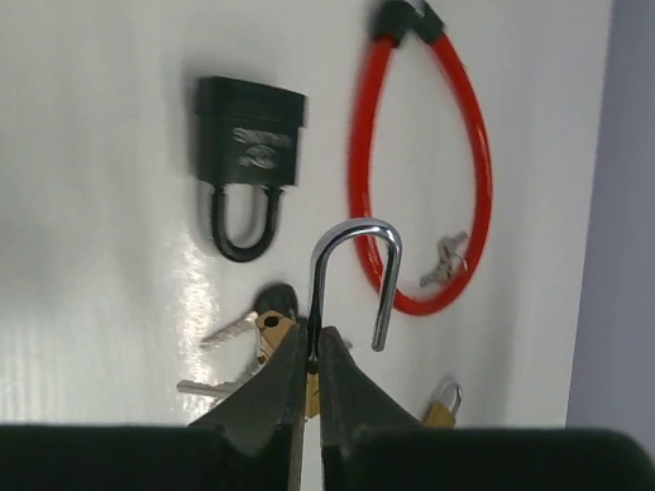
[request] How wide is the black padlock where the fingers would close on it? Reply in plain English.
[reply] 51 mm
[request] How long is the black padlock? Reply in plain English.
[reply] Estimated 86 mm.
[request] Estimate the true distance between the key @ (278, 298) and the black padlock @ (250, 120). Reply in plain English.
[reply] Approximately 100 mm.
